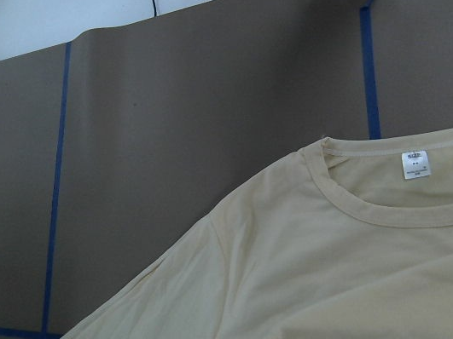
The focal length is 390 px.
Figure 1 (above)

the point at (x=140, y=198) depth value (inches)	18.3
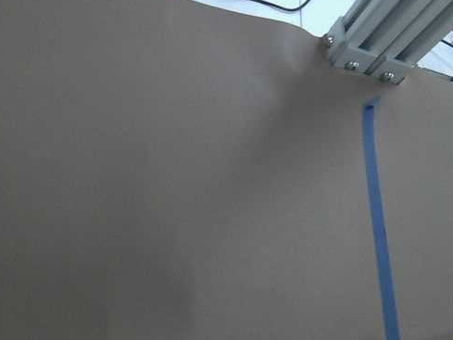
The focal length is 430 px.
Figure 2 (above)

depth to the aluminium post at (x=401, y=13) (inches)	11.4
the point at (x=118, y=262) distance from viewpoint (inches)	8.7
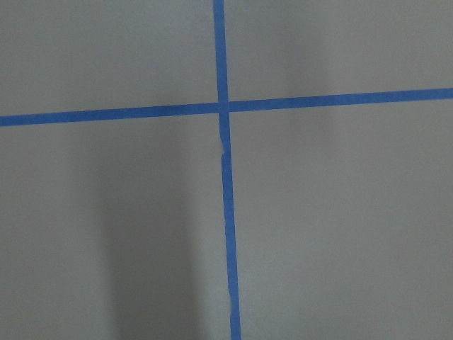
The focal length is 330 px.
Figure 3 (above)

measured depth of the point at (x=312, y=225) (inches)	12.6
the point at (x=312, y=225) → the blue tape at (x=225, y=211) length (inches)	3.4
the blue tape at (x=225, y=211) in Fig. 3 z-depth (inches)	12.7
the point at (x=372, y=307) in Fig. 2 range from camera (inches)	10.2
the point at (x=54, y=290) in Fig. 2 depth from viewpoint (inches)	8.1
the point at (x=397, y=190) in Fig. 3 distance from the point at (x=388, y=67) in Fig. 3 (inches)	4.6
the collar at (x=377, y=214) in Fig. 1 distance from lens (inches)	14.0
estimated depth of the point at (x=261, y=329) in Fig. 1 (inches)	14.5
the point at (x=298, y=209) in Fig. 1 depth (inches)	15.1
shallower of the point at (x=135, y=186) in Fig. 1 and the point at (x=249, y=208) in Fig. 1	point at (x=249, y=208) in Fig. 1
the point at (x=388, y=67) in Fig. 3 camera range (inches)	12.2
